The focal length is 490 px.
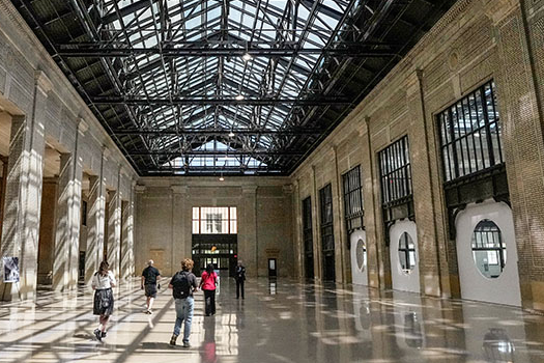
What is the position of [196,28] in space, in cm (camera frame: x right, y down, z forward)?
(-365, -727, 2241)

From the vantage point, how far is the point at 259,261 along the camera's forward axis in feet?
147

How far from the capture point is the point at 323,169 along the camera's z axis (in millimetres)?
36580

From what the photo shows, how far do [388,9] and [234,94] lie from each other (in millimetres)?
18406

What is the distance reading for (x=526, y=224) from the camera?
15.0 m

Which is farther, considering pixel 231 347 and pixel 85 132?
pixel 85 132

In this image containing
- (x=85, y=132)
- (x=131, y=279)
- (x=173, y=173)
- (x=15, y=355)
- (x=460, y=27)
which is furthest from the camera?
(x=173, y=173)

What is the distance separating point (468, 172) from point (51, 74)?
16944 millimetres

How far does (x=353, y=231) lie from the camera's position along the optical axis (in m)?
31.7

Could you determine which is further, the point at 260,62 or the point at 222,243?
the point at 222,243

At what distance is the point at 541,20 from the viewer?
14276mm

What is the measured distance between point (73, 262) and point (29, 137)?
321 inches

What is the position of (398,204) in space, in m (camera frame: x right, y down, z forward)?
(5.81, 1.05, 24.22)

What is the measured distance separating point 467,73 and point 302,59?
8400 millimetres

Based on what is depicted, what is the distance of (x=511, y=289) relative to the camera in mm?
16566

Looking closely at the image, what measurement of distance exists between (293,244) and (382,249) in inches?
773

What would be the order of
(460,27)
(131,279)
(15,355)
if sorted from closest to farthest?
1. (15,355)
2. (460,27)
3. (131,279)

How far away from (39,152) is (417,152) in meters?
15.9

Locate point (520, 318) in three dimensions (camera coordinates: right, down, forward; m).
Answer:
(6.04, 3.37, 13.25)

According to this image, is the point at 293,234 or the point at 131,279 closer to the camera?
the point at 131,279

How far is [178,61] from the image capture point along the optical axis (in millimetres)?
24468

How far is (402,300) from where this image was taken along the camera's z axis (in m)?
19.5

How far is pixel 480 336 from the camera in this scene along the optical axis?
10.4m
